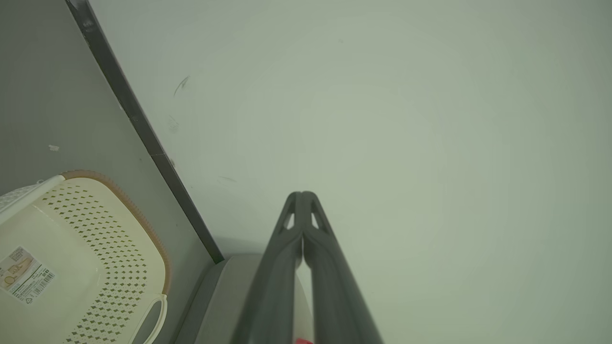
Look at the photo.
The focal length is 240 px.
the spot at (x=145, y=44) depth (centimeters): 45.2
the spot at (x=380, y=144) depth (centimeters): 51.9
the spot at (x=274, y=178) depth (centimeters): 61.0
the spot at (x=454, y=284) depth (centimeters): 77.4
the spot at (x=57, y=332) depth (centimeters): 34.0
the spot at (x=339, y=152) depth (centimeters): 54.3
